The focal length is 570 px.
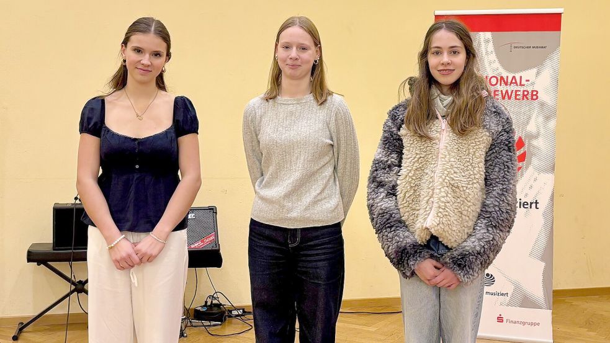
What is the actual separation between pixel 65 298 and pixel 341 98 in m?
2.66

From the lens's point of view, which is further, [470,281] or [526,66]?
[526,66]

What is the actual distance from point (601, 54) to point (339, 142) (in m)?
3.55

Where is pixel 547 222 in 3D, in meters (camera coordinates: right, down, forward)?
(1.47, 0.31, 3.47)

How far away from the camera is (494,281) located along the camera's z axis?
11.5 ft

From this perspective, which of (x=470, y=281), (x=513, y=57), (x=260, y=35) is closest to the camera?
(x=470, y=281)

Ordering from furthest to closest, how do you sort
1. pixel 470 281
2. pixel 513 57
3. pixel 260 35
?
pixel 260 35, pixel 513 57, pixel 470 281

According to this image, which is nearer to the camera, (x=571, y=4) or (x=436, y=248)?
(x=436, y=248)

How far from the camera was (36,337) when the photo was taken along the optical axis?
3.65 meters

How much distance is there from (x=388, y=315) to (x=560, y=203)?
5.66 feet

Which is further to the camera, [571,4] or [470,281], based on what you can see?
[571,4]

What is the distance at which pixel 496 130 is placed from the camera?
6.04ft

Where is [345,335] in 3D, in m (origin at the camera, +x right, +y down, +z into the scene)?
(0.26, 1.06, 3.70)

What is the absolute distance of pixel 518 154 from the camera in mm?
3469

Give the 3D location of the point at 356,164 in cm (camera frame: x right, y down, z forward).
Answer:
(18, -3, 205)

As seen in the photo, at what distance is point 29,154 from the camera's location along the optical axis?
3.87m

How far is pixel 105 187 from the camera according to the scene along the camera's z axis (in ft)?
6.24

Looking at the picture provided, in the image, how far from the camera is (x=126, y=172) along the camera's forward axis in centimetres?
188

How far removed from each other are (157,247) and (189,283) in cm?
242

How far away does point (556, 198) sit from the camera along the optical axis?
15.3ft

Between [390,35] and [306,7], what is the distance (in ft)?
2.22

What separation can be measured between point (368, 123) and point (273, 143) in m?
2.48

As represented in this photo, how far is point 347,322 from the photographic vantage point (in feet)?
13.1
